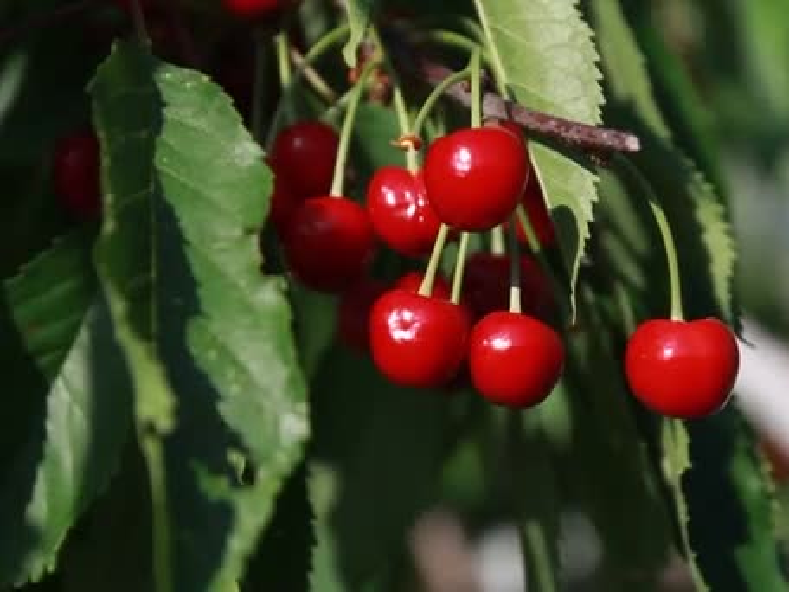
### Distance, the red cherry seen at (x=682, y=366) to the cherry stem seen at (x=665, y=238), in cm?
2.8cm

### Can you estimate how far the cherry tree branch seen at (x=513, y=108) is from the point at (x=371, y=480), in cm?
17.2cm

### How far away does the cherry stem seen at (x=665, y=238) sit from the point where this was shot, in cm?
49.9cm

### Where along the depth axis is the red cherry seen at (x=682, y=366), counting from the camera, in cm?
48.7cm

